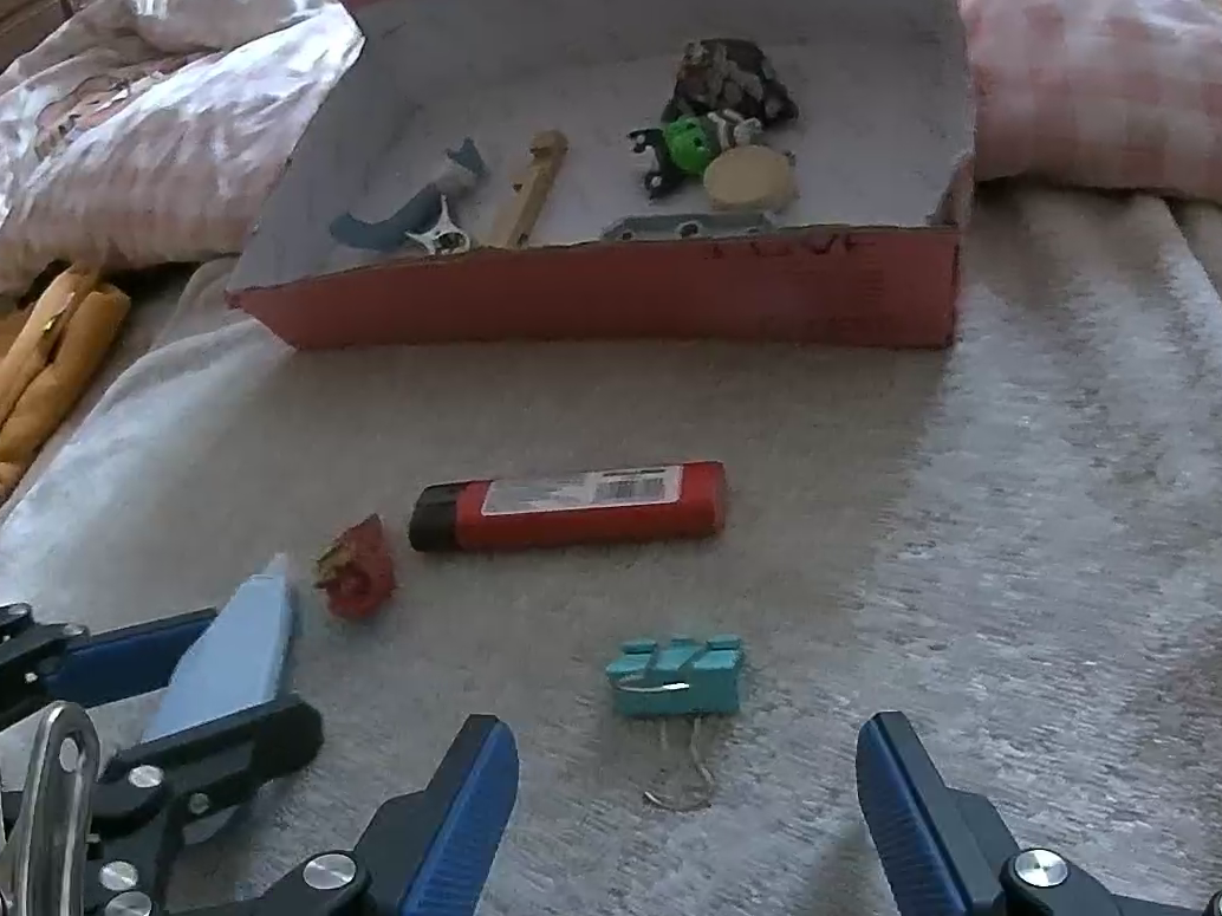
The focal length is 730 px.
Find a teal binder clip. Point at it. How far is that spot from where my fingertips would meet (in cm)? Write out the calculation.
Where the fingertips would meet: pixel (695, 742), depth ≈ 12.9 cm
Teal binder clip: pixel (678, 679), depth ≈ 14.0 cm
Forward = object depth - fingertip depth = 14.0 - 12.9 = 1.1 cm
Right of the fingertips ≈ -0.3 cm
Down from the fingertips ≈ -1.0 cm
Straight-line distance = √(forward² + right² + down²) = √(1.1² + (-0.3)² + (-1.0)²) = 1.5 cm
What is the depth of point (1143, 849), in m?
0.109
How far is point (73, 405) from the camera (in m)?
0.362
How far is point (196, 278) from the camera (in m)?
0.366
